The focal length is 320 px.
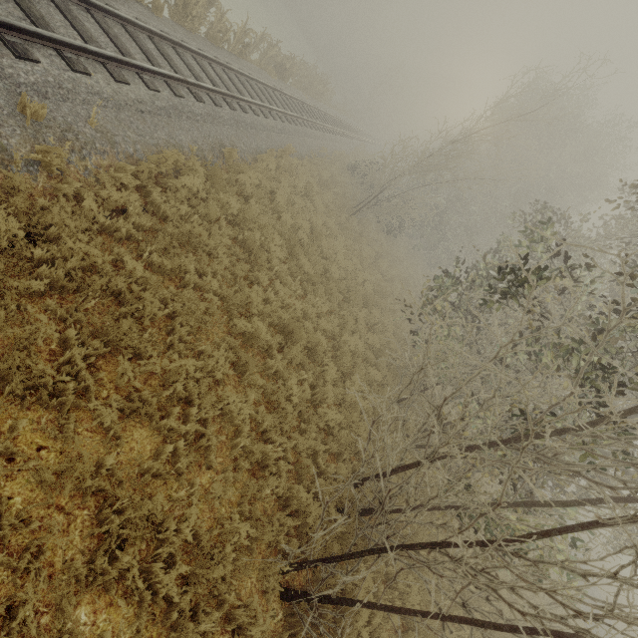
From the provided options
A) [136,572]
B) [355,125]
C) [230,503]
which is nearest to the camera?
[136,572]

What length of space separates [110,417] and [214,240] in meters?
4.76

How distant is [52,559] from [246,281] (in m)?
5.67

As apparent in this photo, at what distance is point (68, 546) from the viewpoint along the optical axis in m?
3.46

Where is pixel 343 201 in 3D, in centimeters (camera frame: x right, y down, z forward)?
(140, -672, 1831)

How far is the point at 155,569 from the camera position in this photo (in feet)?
12.3

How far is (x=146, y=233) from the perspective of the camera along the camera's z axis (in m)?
6.40

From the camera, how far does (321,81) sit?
2730cm

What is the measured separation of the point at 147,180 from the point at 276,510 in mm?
6823

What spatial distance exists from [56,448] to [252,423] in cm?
308

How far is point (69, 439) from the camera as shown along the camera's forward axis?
12.3ft

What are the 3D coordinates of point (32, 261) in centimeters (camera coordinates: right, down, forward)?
(-407, -81, 454)

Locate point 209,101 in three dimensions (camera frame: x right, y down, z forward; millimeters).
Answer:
(-3443, -6871, 10062)

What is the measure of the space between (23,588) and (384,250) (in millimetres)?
19810

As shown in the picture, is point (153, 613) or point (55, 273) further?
point (55, 273)

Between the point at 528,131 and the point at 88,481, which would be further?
the point at 528,131

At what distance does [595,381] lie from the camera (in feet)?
17.6

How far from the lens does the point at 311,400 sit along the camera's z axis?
25.9ft

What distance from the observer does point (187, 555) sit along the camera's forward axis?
14.1ft

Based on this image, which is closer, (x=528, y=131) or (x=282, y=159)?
(x=282, y=159)

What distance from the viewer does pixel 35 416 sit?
3768 mm

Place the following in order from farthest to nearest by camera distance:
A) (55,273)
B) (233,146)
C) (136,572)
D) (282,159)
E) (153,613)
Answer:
(282,159)
(233,146)
(55,273)
(153,613)
(136,572)
